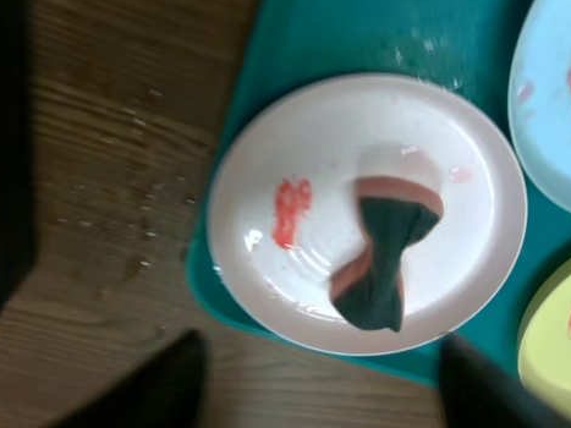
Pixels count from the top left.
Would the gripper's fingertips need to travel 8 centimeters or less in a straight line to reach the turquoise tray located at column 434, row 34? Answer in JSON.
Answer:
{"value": false}
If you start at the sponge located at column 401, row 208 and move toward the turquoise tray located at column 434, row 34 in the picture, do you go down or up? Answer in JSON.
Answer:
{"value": "up"}
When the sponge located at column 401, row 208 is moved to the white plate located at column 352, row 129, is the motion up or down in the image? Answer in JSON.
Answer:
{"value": "up"}
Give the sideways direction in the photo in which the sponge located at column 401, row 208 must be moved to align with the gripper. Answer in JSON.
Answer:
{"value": "left"}
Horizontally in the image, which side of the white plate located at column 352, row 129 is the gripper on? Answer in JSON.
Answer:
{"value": "left"}
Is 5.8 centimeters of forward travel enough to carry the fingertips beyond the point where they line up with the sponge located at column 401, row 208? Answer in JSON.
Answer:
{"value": false}
